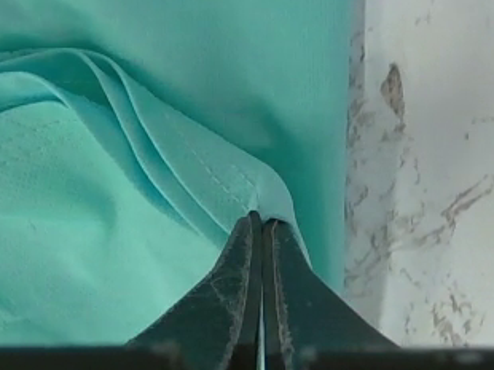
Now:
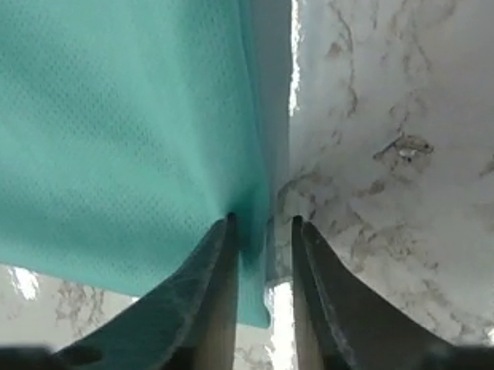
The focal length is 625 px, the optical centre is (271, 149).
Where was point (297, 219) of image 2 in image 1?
on the gripper
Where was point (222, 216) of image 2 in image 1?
moved
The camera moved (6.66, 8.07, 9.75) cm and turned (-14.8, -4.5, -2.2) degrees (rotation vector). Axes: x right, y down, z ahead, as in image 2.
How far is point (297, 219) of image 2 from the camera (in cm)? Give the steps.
Same point in image 1: it moves with the camera, so can't triangulate
Estimated depth ≈ 14.9 cm
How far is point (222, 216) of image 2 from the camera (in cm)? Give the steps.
Same point in image 1: it moved, so can't triangulate
Estimated depth ≈ 15.2 cm
